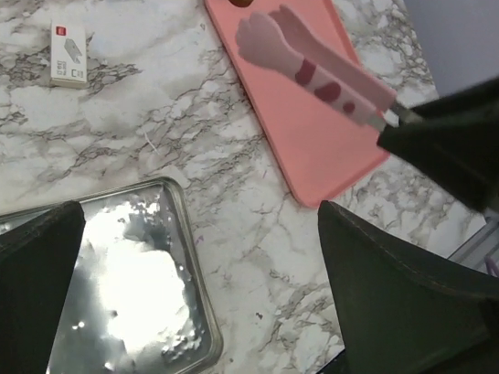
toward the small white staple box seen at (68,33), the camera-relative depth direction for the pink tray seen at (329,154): closer
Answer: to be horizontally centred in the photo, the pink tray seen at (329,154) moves left.
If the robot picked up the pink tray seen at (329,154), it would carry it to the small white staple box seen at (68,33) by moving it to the left in the frame.
